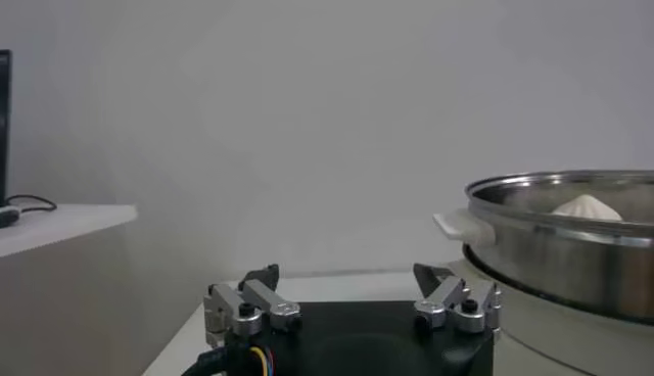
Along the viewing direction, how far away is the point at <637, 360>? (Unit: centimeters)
Around 23.6 centimeters

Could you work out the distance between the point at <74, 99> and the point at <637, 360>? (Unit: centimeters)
Around 91.0 centimeters

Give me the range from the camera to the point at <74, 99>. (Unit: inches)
Around 26.7 inches

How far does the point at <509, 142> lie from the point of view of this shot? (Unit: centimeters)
Around 65.9 centimeters

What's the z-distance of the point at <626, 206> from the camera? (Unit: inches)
Around 16.4 inches

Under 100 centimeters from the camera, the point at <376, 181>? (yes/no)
Yes

